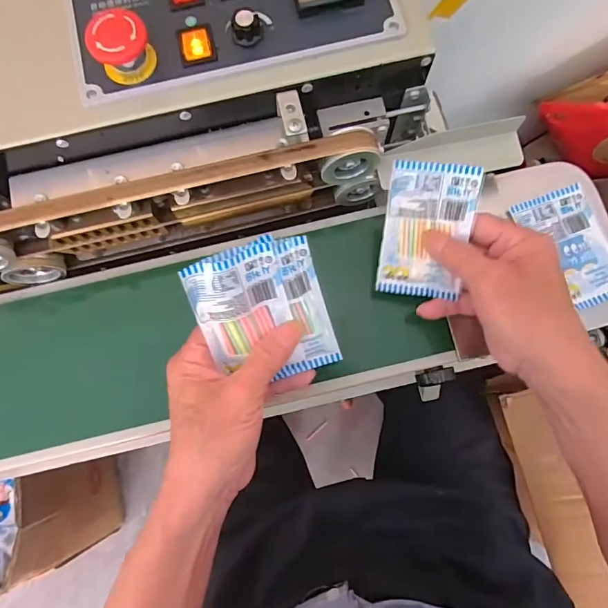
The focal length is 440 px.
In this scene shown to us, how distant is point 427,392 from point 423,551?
0.157m

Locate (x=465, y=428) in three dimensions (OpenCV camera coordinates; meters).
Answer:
(0.182, 0.141, 0.492)

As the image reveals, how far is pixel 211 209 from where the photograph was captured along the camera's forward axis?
0.363 metres

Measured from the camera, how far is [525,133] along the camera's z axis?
0.826 metres

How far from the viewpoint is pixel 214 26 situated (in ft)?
1.021

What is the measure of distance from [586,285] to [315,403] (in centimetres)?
30.7

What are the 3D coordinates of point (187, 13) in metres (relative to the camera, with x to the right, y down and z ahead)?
(-0.084, -0.208, 0.313)

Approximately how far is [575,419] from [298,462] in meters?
0.382

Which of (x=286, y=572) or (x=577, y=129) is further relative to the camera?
(x=577, y=129)

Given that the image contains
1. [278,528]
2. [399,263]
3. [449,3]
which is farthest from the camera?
[449,3]

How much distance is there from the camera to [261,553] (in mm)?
428

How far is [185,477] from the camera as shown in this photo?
0.271 metres

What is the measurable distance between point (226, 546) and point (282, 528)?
0.184 feet

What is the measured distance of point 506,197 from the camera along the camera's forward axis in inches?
16.35

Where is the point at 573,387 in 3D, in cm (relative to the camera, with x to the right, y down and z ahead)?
(17.1, 5.3, 27.7)

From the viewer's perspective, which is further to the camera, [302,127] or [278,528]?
[278,528]

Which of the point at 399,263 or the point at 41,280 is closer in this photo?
the point at 399,263

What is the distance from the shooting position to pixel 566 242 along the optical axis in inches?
14.87

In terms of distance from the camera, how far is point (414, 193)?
1.100 ft

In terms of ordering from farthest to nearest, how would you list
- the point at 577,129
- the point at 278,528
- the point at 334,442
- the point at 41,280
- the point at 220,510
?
the point at 334,442, the point at 577,129, the point at 278,528, the point at 41,280, the point at 220,510

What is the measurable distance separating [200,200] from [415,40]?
0.197m

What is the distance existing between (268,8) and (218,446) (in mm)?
303

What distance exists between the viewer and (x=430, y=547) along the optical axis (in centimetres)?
43.6
